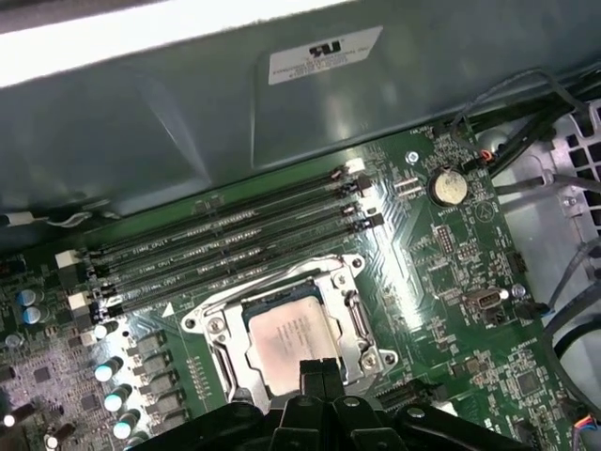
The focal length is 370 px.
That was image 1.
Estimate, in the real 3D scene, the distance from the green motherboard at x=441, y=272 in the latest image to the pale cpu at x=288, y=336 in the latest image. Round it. 9 centimetres.
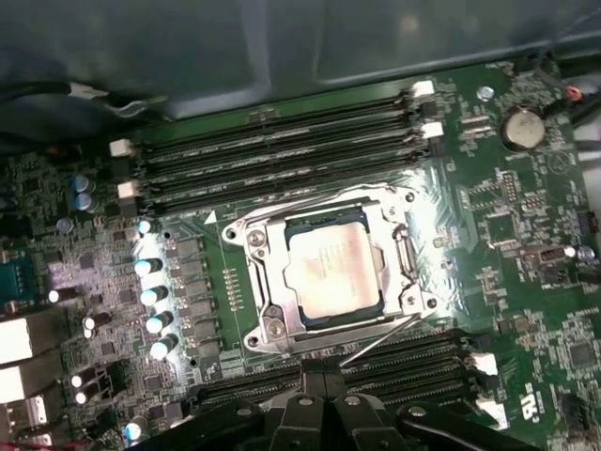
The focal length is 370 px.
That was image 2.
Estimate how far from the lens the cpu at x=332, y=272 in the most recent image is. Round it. 18 centimetres.
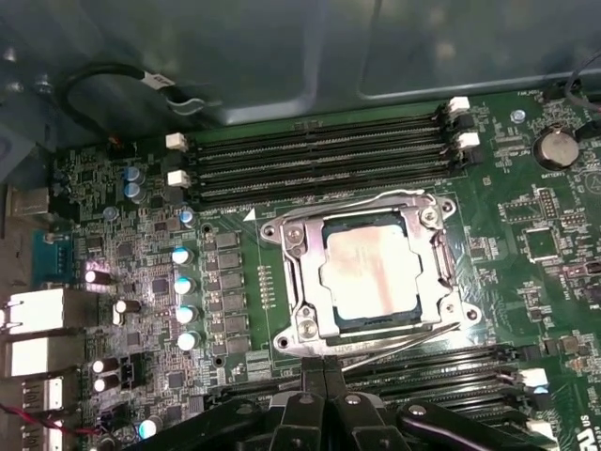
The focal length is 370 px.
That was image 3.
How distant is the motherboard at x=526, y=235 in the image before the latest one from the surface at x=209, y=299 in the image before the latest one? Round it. 17 centimetres.
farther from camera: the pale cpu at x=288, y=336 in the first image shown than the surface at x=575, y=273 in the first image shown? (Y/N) N.
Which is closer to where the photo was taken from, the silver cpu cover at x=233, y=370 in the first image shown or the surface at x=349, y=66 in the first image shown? The surface at x=349, y=66 in the first image shown.
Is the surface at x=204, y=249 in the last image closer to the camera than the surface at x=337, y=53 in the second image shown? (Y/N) N.
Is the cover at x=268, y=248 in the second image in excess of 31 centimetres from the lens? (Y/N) N.
